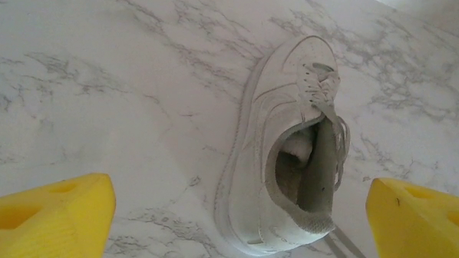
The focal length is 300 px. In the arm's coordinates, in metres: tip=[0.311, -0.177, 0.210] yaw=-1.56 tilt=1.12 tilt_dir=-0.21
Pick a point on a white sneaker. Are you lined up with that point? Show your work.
White sneaker: at (259, 203)
Where the gripper would land if lowered vertically: (143, 247)
Offset right in the image ≈ 0.067 m
Offset up in the image ≈ 0.026 m
Image right, in the arm's axes = (cos(yaw), sin(yaw)) = (cos(-1.56), sin(-1.56)) = (0.011, -1.000)
Image up, in the arm's axes = (-sin(yaw), cos(yaw)) = (1.000, 0.011)
Move = offset right × image right + offset up × image up = 0.067 × (0.011, -1.000) + 0.026 × (1.000, 0.011) = (0.027, -0.067) m
Goal = tip + move = (0.311, -0.177) + (0.027, -0.067) = (0.338, -0.244) m
Distance to move = √(0.027² + (-0.067)²) = 0.072 m
Lined up (within 0.02 m)? 0.072 ≥ 0.02, so no
